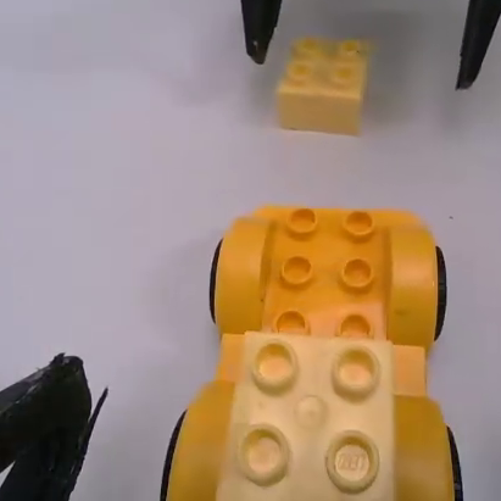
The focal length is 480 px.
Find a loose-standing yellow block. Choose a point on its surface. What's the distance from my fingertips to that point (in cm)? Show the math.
Where the fingertips would meet: at (318, 385), depth ≈ 9.5 cm
Loose-standing yellow block: at (321, 92), depth ≈ 17.7 cm
Forward = object depth − fingertip depth = 17.7 − 9.5 = 8.2 cm
Right of the fingertips ≈ 0.1 cm
Down from the fingertips ≈ -8.0 cm
Distance = √(forward² + right² + down²) = √(8.2² + 0.1² + (-8.0)²) = 11.5 cm
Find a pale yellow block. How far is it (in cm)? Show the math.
Position in the image: (312, 430)
Edges: (230, 416), (393, 416)
Apparent size = 393 − 230 = 163 px
Real size ≈ 3.2 cm
Distance = focal length × real size / apparent size = 480 × 3.2 / 163 = 9.4 cm
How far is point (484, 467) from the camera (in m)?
0.12
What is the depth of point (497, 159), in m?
0.18
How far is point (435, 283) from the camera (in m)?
0.12
